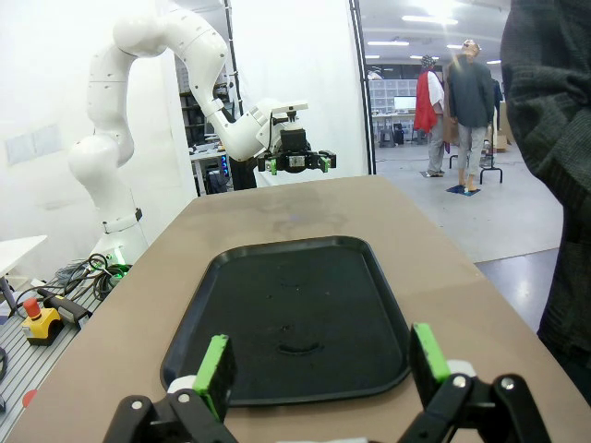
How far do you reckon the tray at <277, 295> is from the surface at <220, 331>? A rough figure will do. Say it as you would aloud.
ten centimetres

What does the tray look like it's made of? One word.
Plastic

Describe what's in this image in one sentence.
A gripper's green-tipped fingers are in front of an empty black tray on a brown table, with a white robot arm on the far left and mannequins in the background.

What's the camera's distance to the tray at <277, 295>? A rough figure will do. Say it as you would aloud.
forty-five centimetres

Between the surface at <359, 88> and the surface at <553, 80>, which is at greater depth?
the surface at <359, 88>

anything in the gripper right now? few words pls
No, nothing held.

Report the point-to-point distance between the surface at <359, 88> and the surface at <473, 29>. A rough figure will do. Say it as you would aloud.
four hundred thirty-five centimetres

